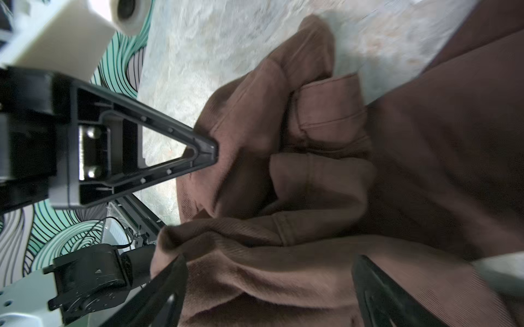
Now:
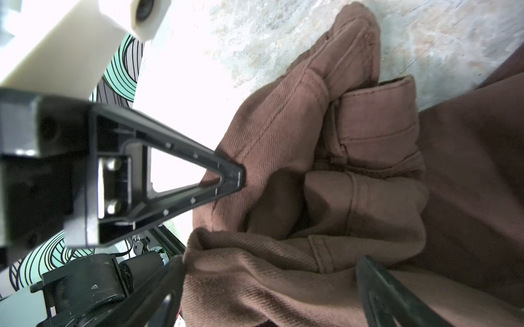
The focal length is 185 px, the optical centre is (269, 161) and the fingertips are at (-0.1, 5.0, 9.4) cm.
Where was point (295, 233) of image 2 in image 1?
[263, 208]
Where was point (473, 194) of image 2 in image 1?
[412, 170]
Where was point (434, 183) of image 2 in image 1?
[381, 163]
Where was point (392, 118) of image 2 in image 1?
[339, 105]
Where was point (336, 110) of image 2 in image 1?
[296, 100]
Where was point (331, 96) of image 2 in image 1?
[289, 85]
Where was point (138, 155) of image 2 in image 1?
[118, 128]
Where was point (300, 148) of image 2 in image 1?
[264, 122]
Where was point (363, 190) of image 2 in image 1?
[317, 167]
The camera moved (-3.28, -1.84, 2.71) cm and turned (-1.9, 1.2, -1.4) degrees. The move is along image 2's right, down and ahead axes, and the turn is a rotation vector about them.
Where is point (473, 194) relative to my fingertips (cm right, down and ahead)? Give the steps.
Same point in image 1: (412, 170)
Lens distortion: small
Without the rotation = (412, 170) rotated by (1.9, -1.2, 1.4) degrees = (406, 167)
Disparity in x = 406 − 473 = -67 px
Pixels from centre = 406 − 269 = 137 px
Depth = (focal length × move right − pixels from centre × move ahead) / disparity = (185 × (-3.28) − 137 × 2.71) / (-67) = (-606.8 − 371.27) / (-67) = -978.07 / (-67) = 14.6 cm
Right of the camera = (x − centre x) × depth / focal length = (473 − 269) × 14.6 / 185 = 16.1 cm
Down from the camera = (y − centre y) × depth / focal length = (194 − 161) × 14.6 / 185 = 2.6 cm
Offset = (right, down, depth) − fingertips = (16.1, 2.6, 14.6) − (-0.1, 5.0, 9.4) = (16.2, -2.4, 5.2) cm
Would closing now pinch that exact spot? no
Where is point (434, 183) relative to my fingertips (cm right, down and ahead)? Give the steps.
Same point in image 1: (381, 163)
Lens distortion: small
Without the rotation = (381, 163) rotated by (1.9, -1.2, 1.4) degrees = (376, 160)
Disparity in x = 376 − 434 = -58 px
Pixels from centre = 376 − 269 = 107 px
Depth = (focal length × move right − pixels from centre × move ahead) / disparity = (185 × (-3.28) − 107 × 2.71) / (-58) = (-606.8 − 289.97) / (-58) = -896.77 / (-58) = 15.5 cm
Right of the camera = (x − centre x) × depth / focal length = (434 − 269) × 15.5 / 185 = 13.8 cm
Down from the camera = (y − centre y) × depth / focal length = (183 − 161) × 15.5 / 185 = 1.8 cm
Offset = (right, down, depth) − fingertips = (13.8, 1.8, 15.5) − (-0.1, 5.0, 9.4) = (13.9, -3.2, 6.1) cm
Would closing now pinch that exact spot? no
